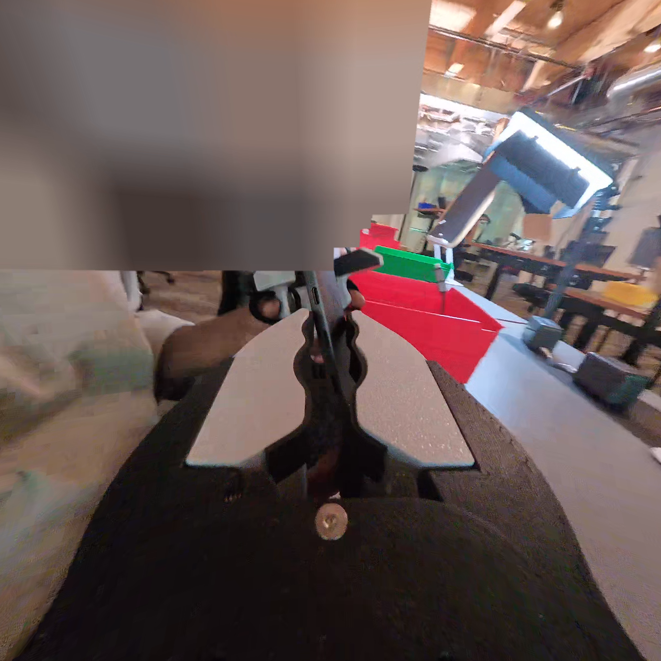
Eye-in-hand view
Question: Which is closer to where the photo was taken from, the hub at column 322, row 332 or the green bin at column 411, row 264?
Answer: the hub

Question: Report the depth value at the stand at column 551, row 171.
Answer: 0.660m

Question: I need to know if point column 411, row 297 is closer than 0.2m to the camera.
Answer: no

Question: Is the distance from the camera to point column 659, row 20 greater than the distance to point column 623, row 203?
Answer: no

